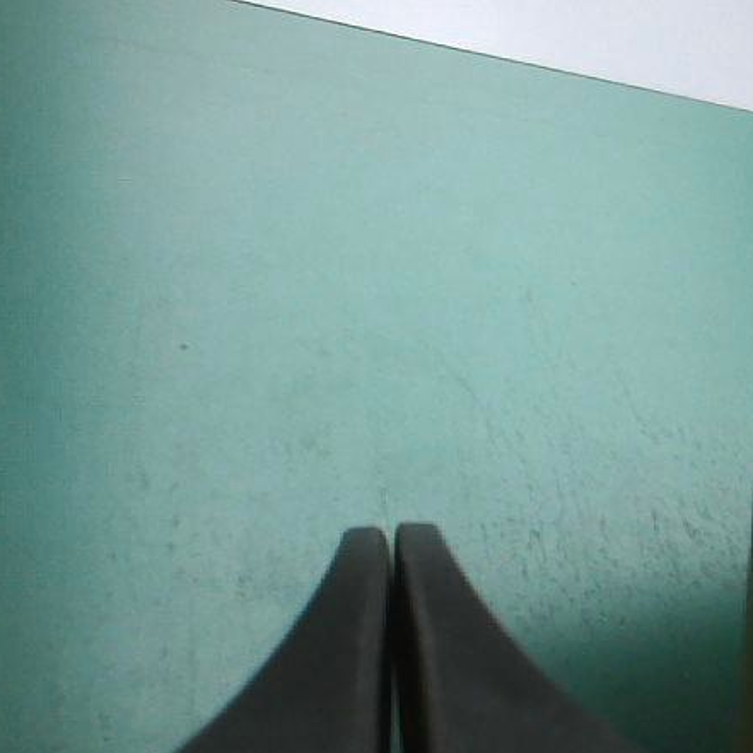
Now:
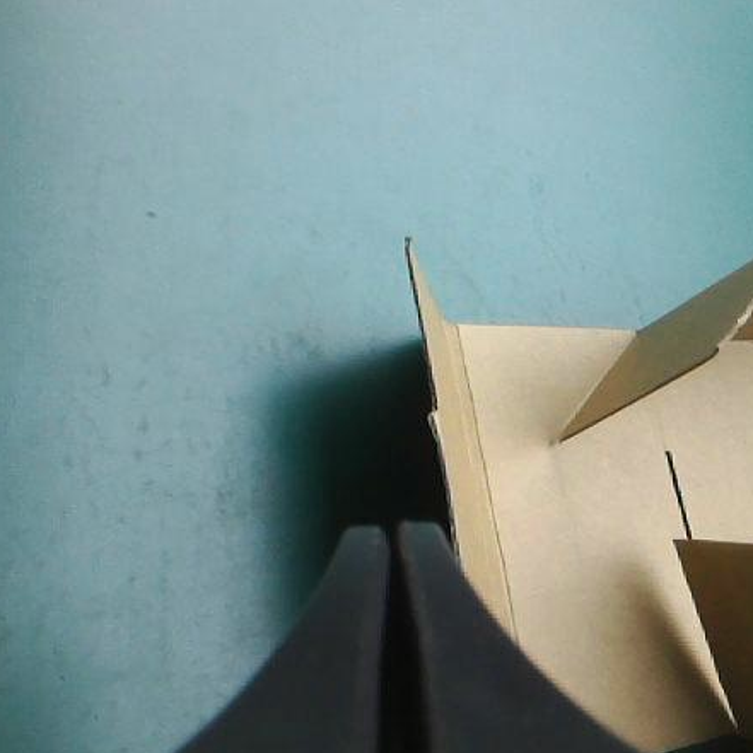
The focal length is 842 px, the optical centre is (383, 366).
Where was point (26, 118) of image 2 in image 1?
[82, 278]
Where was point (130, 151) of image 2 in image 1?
[166, 296]
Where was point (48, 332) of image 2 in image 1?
[98, 448]
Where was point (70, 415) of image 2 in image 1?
[115, 516]
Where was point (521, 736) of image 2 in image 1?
on the gripper
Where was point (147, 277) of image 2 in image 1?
[179, 398]
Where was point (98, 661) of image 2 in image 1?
[136, 724]
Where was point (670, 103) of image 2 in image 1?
[654, 213]
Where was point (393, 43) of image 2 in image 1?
[392, 186]
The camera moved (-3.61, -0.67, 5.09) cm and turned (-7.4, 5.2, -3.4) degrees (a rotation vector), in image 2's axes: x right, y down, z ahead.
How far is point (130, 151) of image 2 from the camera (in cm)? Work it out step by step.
Same point in image 1: (166, 296)
Lens distortion: small
With the camera's turn undone = (166, 296) rotated by (7.4, -5.2, 3.4) degrees = (85, 165)
Disparity in x = 85 - 130 = -45 px
Pixels from centre = 85 - 383 = -298 px
Depth = (focal length × move right - pixels from centre × move ahead) / disparity = (842 × (-3.61) - (-298) × 5.09) / (-45) = (-3039.62 - (-1516.82)) / (-45) = -1522.8 / (-45) = 33.8 cm
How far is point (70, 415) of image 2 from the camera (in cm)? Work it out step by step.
Same point in image 1: (115, 516)
Lens distortion: small
With the camera's turn undone = (115, 516) rotated by (7.4, -5.2, 3.4) degrees = (27, 390)
Disparity in x = 27 - 70 = -43 px
Pixels from centre = 27 - 383 = -356 px
Depth = (focal length × move right - pixels from centre × move ahead) / disparity = (842 × (-3.61) - (-356) × 5.09) / (-43) = (-3039.62 - (-1812.04)) / (-43) = -1227.58 / (-43) = 28.5 cm
